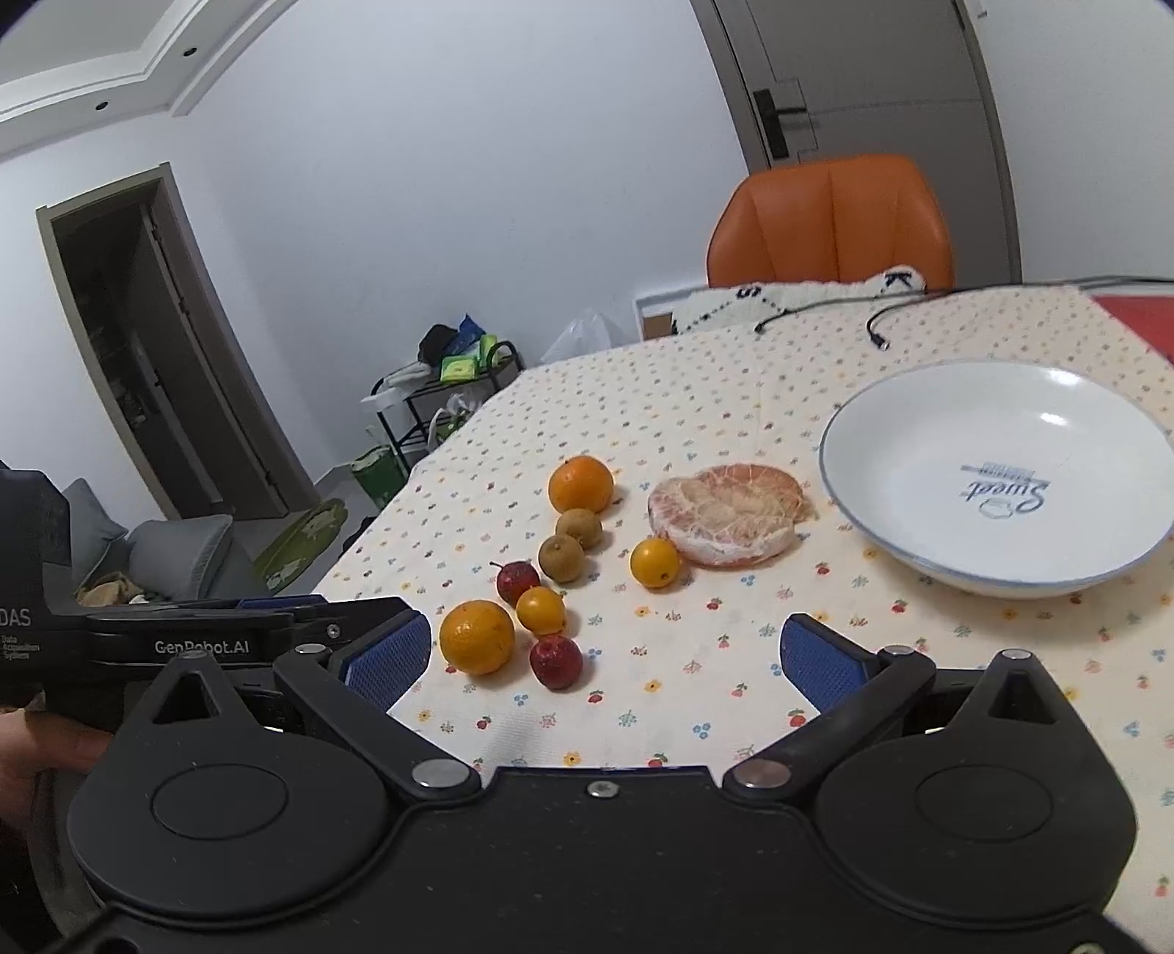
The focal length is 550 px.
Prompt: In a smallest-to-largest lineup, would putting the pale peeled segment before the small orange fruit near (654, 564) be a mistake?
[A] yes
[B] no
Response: A

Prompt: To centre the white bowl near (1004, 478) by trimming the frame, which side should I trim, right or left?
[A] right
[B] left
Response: B

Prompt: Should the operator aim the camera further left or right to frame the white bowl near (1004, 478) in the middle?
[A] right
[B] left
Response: A

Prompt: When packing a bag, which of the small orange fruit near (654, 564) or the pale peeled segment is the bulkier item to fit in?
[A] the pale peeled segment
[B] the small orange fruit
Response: A

